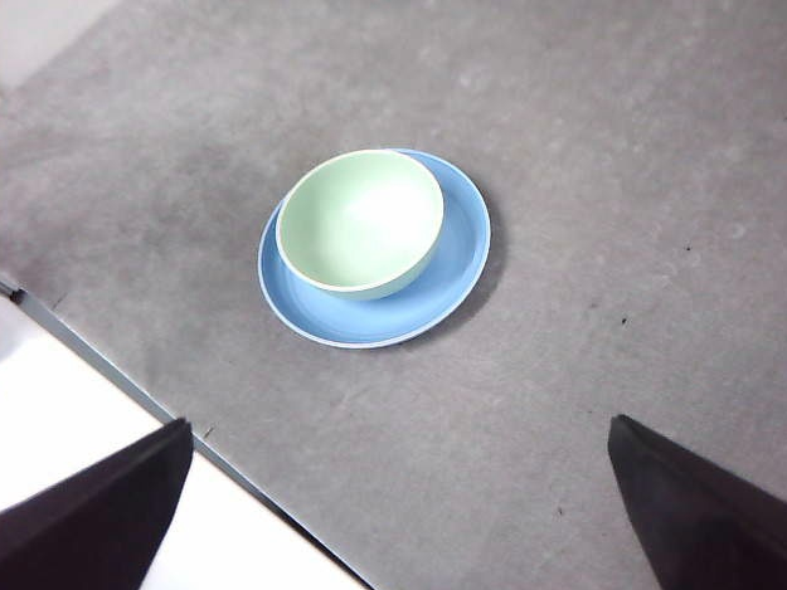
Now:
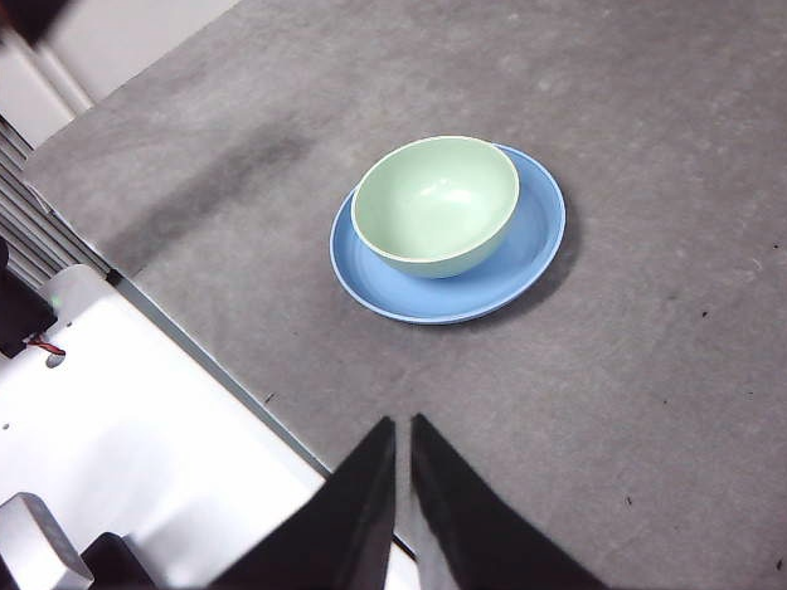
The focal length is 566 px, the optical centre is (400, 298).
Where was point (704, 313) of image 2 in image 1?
[624, 321]
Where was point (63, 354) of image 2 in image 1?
out of view
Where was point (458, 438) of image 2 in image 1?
[400, 461]
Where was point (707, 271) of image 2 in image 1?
[625, 276]
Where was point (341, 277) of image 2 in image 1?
[272, 302]
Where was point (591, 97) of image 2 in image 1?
[511, 93]
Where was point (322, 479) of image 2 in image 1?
[269, 514]
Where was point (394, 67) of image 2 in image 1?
[312, 61]
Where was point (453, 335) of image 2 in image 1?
[390, 355]
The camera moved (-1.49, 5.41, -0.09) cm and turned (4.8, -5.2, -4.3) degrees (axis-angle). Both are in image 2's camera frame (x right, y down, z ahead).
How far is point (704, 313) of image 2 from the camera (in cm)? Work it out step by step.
In image 1: (624, 321)
Lens distortion: small
Corrected for the turn = (624, 321) rotated by (-4.8, 5.2, 4.3) degrees = (684, 390)
Parallax in y = 390 − 313 = 77 px
Pixels from centre = 390 − 298 = 92 px
Depth = (focal length × move down − pixels from centre × move ahead) ÷ parallax = (566 × 5.41 − 92 × (-0.09)) ÷ 77 = (3062.06 − (-8.28)) ÷ 77 = 3070.34 ÷ 77 = 39.9 cm
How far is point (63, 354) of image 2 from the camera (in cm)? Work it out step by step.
In image 1: out of view, so can't triangulate
Depth by eye ≈ 51.9 cm
